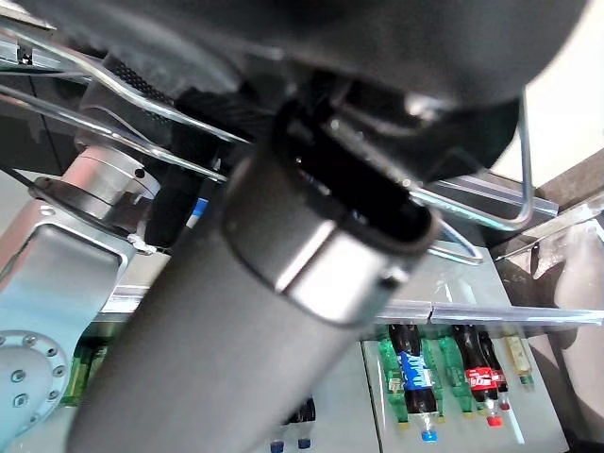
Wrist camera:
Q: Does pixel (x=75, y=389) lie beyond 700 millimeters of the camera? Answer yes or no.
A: No.
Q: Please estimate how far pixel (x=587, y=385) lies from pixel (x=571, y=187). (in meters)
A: 0.748 meters.
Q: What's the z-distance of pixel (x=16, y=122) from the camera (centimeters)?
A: 52.1 centimeters.
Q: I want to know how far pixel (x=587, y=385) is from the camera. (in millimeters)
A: 1039 millimeters.
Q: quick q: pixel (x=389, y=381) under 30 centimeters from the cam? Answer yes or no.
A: No.
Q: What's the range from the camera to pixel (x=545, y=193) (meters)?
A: 1.093 meters.
